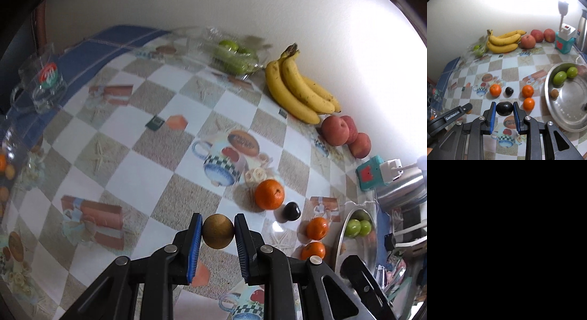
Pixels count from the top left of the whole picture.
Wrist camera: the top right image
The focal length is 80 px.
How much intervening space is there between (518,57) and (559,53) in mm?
198

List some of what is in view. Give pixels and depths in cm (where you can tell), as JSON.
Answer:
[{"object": "white plug", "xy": [568, 34]}, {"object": "dark plum", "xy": [504, 108], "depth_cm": 10.8}, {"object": "brown fruit", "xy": [554, 93], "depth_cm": 18.1}, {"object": "metal plate", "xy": [577, 121]}, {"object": "steel thermos", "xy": [586, 32]}]

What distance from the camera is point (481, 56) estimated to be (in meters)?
0.413

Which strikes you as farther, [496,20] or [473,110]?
[496,20]

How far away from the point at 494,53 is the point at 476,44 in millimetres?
178

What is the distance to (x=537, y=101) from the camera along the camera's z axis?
0.668 feet

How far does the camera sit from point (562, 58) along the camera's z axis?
0.832ft

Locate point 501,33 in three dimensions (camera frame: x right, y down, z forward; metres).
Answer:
(-0.032, -0.287, 0.405)

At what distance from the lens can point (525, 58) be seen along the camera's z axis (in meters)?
0.304

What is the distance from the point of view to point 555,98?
7.43 inches

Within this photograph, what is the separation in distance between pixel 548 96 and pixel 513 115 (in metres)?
0.112

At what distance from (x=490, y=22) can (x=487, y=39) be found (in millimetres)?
123

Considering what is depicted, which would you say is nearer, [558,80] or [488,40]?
[558,80]

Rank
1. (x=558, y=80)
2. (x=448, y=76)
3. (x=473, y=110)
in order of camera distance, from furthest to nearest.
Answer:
1. (x=448, y=76)
2. (x=473, y=110)
3. (x=558, y=80)

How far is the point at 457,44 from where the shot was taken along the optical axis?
0.452 meters

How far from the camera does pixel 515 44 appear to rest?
0.335 metres

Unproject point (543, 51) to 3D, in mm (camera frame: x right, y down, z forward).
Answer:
(170, -136, 303)

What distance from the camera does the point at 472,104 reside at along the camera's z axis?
0.258 meters
